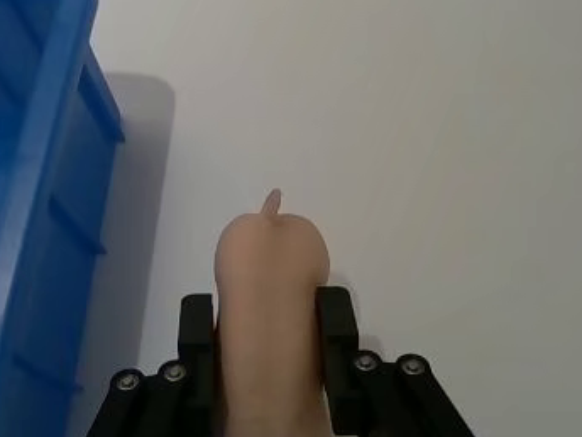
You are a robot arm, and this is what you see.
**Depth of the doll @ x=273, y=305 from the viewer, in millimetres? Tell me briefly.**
Depth: 162 mm.

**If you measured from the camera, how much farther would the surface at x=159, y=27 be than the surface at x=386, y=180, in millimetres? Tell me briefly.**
By about 37 mm.

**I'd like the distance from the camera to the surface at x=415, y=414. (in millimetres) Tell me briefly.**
149 mm, roughly.

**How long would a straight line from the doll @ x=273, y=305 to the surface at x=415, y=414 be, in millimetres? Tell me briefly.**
I'd say 39 mm.

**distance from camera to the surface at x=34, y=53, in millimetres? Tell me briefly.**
I'd estimate 232 mm.

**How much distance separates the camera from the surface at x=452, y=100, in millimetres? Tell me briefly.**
It's 263 mm away.

